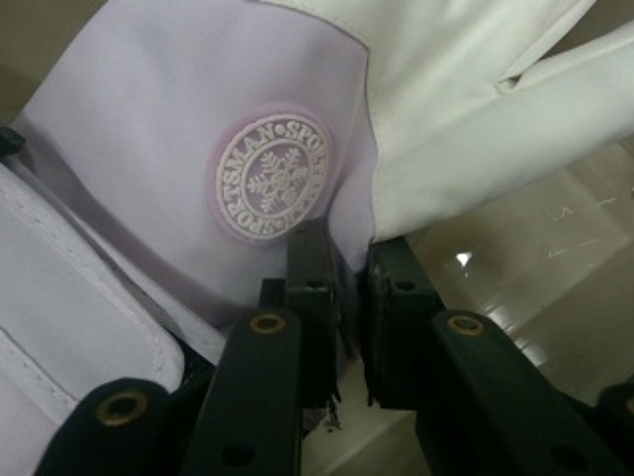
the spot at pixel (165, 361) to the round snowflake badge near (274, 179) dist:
0.04 metres
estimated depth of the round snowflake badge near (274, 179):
0.09 metres
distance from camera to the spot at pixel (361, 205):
0.09 metres
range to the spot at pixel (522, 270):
0.17 metres
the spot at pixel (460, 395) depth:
0.06 metres
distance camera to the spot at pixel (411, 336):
0.08 metres
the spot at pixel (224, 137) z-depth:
0.08 metres
